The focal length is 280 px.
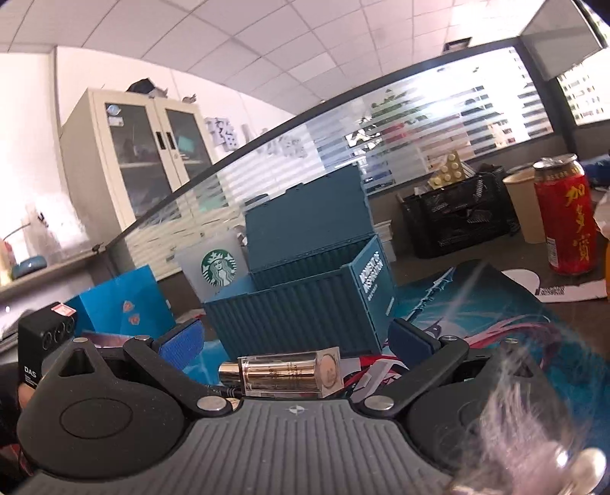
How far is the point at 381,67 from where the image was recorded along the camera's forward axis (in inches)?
145.03

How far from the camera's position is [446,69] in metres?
0.432

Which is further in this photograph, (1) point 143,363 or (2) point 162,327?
(2) point 162,327

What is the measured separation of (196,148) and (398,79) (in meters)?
1.394

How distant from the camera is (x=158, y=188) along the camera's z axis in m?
1.240

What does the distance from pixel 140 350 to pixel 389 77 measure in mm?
619

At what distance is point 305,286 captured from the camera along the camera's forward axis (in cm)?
27.3

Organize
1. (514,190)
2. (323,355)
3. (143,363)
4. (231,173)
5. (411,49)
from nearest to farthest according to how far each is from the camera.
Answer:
1. (143,363)
2. (323,355)
3. (514,190)
4. (231,173)
5. (411,49)

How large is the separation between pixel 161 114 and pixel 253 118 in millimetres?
2153

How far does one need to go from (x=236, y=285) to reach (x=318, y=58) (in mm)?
3620

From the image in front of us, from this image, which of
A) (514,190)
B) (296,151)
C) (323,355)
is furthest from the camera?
(296,151)

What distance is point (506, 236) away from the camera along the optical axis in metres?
0.370

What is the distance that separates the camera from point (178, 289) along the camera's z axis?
864mm

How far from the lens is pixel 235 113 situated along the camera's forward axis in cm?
291.6

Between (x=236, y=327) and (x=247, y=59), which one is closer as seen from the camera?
(x=236, y=327)

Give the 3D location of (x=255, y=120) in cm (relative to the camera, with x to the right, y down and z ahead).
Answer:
(-47.5, -163.5, 326.1)

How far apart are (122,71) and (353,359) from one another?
2475mm

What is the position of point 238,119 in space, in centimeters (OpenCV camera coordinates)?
(-62.1, -149.2, 291.4)

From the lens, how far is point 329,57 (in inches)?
120.00

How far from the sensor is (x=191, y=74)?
2.369 m

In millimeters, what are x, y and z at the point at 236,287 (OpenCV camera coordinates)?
(-85, 53, 417)

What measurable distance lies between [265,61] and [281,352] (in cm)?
333.9

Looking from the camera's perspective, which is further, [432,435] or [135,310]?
[135,310]
